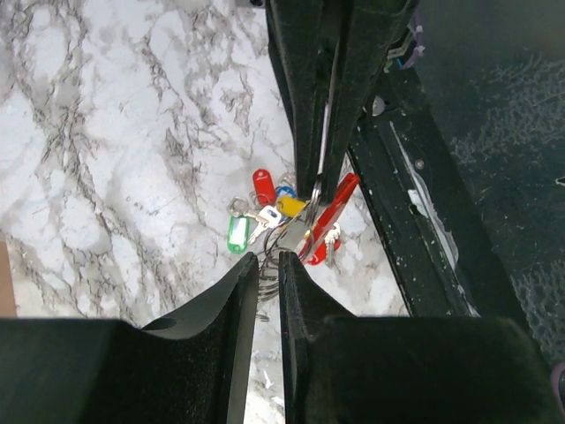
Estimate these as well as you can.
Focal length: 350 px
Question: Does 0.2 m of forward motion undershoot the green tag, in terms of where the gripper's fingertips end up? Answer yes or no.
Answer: no

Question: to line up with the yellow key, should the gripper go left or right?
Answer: right

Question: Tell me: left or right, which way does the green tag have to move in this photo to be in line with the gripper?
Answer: right

